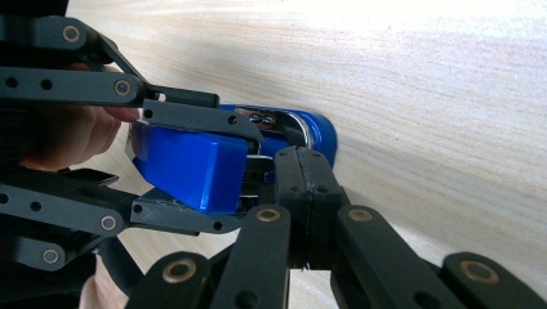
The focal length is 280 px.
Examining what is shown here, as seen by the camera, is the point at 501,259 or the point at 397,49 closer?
the point at 501,259

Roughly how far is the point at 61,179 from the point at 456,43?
0.155 metres

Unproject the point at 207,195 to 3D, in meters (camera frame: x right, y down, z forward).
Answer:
(-0.020, 0.012, 0.085)

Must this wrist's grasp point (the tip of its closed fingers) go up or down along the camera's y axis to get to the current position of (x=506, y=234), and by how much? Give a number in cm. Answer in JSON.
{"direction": "down", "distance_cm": 1.8}

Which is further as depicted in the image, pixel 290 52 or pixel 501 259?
pixel 290 52

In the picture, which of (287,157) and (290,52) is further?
(290,52)

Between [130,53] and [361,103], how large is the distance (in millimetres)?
236

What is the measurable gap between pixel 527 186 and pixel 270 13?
137 millimetres

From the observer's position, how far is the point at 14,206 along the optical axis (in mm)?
93

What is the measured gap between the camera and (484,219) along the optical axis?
0.285 feet

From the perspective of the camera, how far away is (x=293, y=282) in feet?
0.414

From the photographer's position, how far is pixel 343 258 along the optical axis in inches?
2.53

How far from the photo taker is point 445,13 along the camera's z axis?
10.0 cm

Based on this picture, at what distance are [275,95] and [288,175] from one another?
8.0cm

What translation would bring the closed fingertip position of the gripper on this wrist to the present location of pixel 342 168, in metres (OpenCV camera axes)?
(0.020, -0.001, 0.005)

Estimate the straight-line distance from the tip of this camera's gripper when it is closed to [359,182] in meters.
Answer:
0.026

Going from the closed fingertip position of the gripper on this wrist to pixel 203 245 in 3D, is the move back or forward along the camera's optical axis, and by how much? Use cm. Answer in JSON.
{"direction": "forward", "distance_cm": 5.7}

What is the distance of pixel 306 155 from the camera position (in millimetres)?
88

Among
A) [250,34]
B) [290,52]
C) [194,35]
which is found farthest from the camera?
[194,35]

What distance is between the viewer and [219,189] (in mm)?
86

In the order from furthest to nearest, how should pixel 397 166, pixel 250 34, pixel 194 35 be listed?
pixel 194 35
pixel 250 34
pixel 397 166

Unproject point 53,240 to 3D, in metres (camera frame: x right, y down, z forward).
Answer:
(-0.076, 0.030, 0.096)

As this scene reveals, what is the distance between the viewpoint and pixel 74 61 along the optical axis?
0.099 meters

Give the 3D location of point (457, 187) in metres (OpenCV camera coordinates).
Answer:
(0.061, 0.011, 0.092)

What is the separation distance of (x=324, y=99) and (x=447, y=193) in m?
0.062

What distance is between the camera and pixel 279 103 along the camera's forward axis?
14.3 centimetres

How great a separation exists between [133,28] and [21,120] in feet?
0.628
